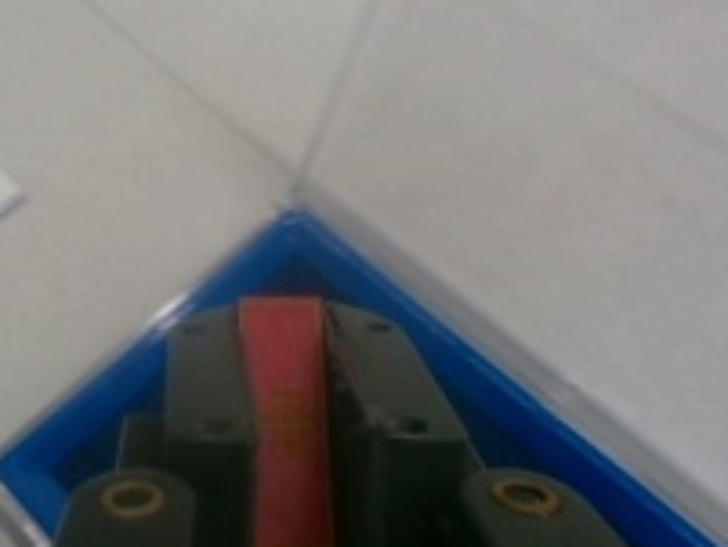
depth to the flat red block at pixel [287, 440]: 9.4cm
depth to point [469, 1]: 22.9cm
depth to the blue tray at pixel [530, 422]: 15.0cm
depth to point [331, 99]: 20.6cm
depth to point [530, 45]: 22.2cm
depth to point [726, 16]: 23.4cm
